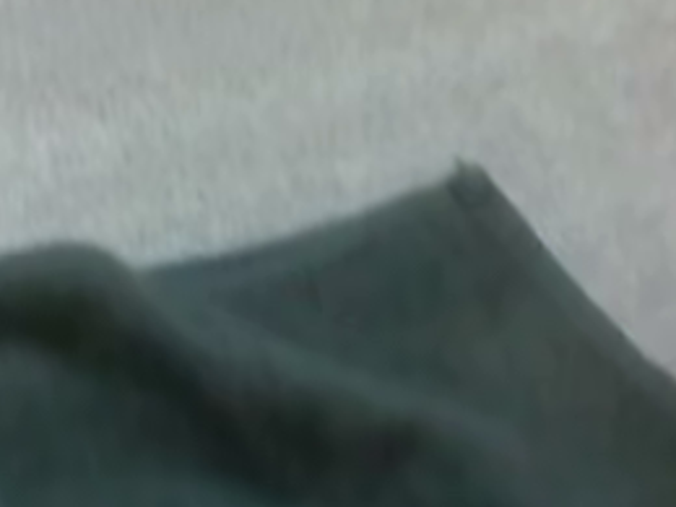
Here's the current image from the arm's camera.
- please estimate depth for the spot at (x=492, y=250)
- 479 mm
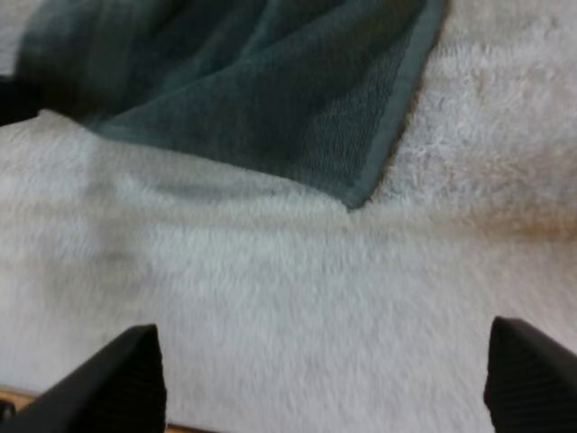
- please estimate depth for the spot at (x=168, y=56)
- 365 mm
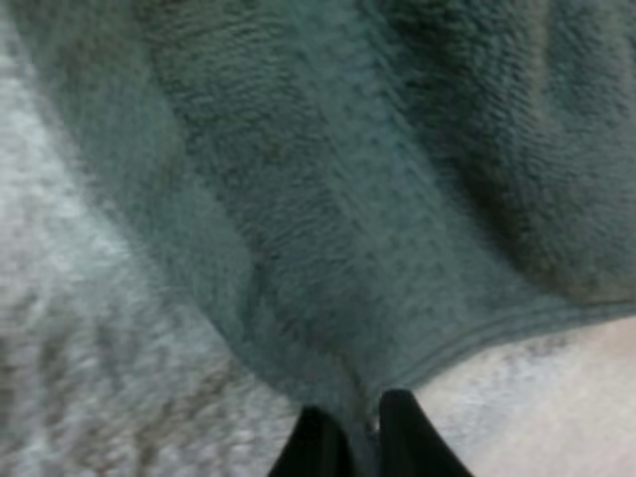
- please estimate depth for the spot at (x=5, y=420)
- 86 mm
